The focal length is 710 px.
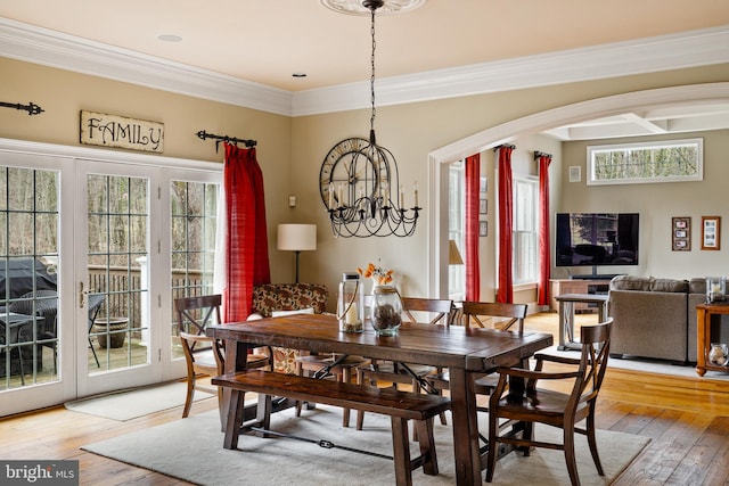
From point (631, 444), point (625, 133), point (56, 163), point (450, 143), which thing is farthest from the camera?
point (625, 133)

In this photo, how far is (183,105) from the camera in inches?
243

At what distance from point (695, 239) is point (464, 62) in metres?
6.39

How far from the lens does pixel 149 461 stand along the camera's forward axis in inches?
159

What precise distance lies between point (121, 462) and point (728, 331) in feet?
17.7

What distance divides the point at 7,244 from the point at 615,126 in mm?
8816

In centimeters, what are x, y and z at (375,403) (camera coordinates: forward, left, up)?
(356, -5, -81)

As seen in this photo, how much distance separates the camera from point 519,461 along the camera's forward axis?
4078 mm

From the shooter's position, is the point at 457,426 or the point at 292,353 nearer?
the point at 457,426

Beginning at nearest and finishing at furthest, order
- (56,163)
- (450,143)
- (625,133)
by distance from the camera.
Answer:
1. (56,163)
2. (450,143)
3. (625,133)

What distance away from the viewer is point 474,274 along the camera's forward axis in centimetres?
916

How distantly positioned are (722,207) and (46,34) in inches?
366

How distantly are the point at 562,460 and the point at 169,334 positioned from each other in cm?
354

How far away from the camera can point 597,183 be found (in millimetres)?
11492

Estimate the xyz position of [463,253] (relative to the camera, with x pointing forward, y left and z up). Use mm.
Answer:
(9359, -1306, -136)

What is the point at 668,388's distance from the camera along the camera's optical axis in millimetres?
5973

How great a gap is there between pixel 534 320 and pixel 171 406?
6.35 meters

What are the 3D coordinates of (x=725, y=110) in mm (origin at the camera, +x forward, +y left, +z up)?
(9328, -4762, 1745)

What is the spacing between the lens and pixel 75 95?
17.5ft

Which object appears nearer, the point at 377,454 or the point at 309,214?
the point at 377,454

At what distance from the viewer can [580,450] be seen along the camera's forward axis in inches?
169

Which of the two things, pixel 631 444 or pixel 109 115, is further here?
pixel 109 115

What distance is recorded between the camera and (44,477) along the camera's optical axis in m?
3.83
